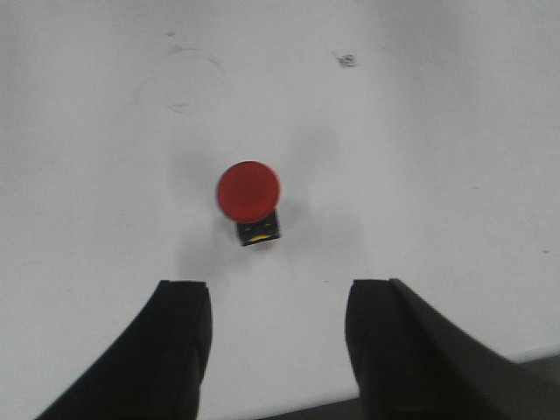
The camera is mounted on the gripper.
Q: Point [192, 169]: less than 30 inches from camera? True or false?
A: True.
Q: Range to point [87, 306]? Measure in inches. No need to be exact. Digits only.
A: 12
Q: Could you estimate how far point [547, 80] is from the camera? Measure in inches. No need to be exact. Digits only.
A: 14
